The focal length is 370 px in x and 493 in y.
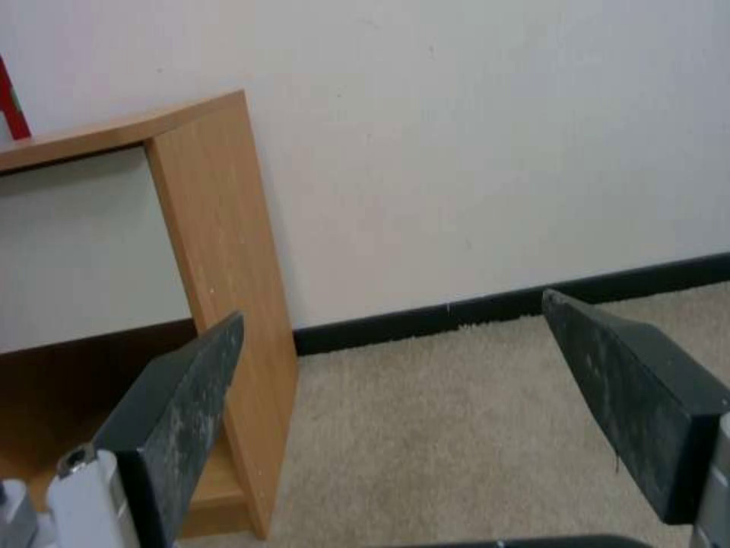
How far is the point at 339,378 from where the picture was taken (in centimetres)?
79.9

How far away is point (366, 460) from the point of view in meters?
0.636

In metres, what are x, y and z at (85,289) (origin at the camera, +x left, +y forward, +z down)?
(0.319, 0.413, 0.012)

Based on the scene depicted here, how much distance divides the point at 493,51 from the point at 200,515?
2.527 feet

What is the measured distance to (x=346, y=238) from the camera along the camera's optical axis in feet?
2.586

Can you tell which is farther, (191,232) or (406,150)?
(406,150)

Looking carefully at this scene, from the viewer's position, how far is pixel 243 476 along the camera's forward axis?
49.6 cm

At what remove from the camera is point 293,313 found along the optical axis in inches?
32.94

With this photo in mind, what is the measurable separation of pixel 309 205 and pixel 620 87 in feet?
2.079

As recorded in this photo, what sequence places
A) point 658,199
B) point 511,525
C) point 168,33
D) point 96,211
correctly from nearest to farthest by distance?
point 96,211 → point 511,525 → point 168,33 → point 658,199

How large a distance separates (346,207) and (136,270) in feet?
1.409

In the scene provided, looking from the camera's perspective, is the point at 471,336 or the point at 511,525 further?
the point at 471,336

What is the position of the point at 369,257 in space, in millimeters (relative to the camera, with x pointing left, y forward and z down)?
(-4, 806, -28)

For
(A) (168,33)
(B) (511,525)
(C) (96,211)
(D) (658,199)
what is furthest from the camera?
(D) (658,199)

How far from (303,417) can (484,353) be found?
1.283ft

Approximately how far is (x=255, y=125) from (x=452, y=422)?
1.825ft

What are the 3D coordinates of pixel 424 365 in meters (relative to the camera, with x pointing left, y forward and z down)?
(-0.121, 0.797, 0.145)

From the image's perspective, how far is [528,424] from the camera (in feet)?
2.122

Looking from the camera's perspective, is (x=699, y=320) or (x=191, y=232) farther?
(x=699, y=320)

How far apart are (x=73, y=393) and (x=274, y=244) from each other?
421mm

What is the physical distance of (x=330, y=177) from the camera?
0.745m

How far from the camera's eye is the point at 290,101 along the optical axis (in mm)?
696

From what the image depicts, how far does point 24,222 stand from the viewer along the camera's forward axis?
0.384 meters
